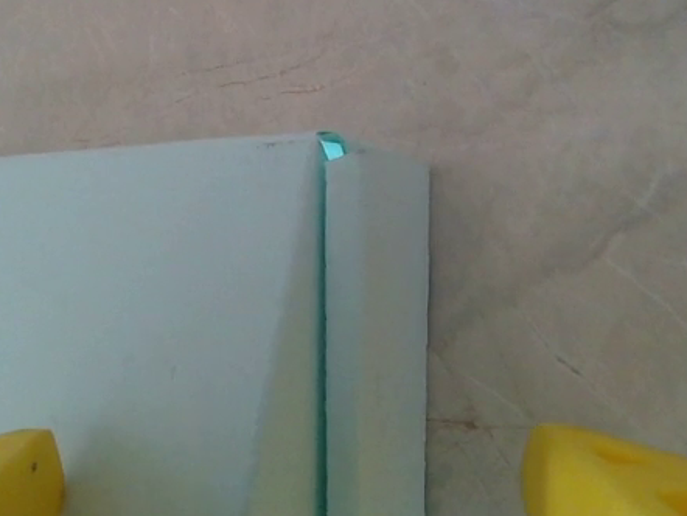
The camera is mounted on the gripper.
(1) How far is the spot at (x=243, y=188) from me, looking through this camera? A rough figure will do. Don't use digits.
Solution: Ten centimetres.
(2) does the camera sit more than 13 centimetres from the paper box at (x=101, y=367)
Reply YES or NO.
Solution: NO.
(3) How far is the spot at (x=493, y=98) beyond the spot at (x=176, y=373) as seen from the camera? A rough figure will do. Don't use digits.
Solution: Three centimetres.
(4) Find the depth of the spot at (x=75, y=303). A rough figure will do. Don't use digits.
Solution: Eleven centimetres.
